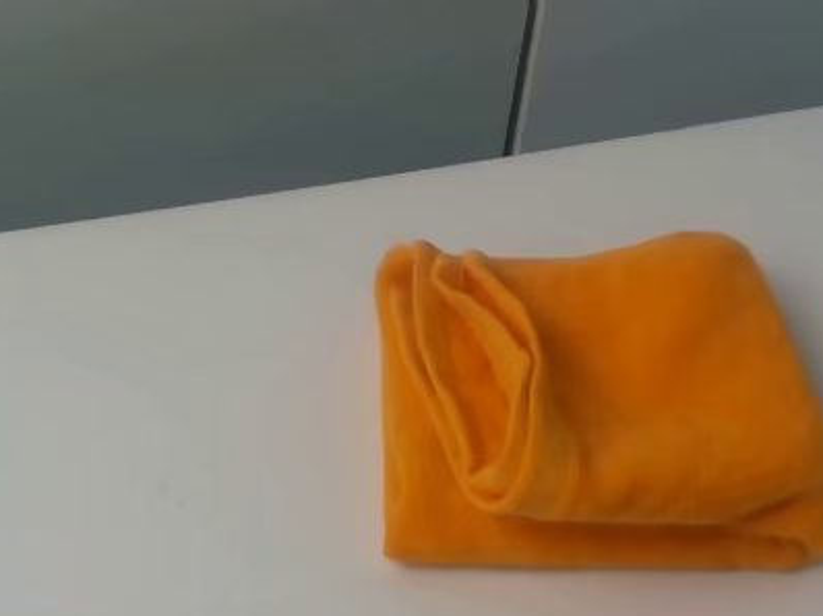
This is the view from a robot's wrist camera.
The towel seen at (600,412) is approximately 17.5 cm in width.
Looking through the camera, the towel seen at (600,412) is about 49.8 cm away.
